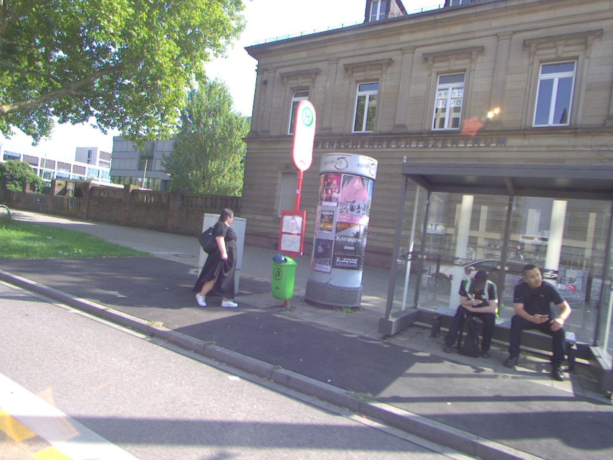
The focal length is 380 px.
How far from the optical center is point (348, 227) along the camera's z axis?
696 centimetres

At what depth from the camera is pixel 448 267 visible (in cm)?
1392

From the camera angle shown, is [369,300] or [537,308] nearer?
[537,308]

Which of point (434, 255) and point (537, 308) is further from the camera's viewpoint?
point (434, 255)

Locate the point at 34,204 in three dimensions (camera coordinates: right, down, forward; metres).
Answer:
(-21.97, -1.98, 30.88)

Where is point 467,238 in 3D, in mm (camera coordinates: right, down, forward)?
(2699, 134, 6312)

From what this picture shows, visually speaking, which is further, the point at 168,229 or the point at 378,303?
the point at 168,229

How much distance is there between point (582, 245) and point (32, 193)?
37.7 meters

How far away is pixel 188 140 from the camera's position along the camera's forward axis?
39451 millimetres

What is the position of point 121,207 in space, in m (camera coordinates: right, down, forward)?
(-12.10, -1.38, 24.88)

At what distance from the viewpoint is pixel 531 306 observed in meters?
5.08

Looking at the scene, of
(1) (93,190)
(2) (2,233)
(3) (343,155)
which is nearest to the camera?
(3) (343,155)

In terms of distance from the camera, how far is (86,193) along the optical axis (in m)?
26.9

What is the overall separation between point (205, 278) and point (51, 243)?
789cm

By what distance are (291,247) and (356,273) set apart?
137cm

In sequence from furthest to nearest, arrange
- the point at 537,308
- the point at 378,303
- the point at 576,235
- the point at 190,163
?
the point at 190,163, the point at 576,235, the point at 378,303, the point at 537,308

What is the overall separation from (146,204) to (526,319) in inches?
896

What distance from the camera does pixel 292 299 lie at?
270 inches

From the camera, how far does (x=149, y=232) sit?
22.0 meters

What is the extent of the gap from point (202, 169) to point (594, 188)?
34.9m

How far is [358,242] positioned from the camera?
7.06 meters

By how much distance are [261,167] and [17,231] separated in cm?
1013

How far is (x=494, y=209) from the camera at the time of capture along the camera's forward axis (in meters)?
13.3
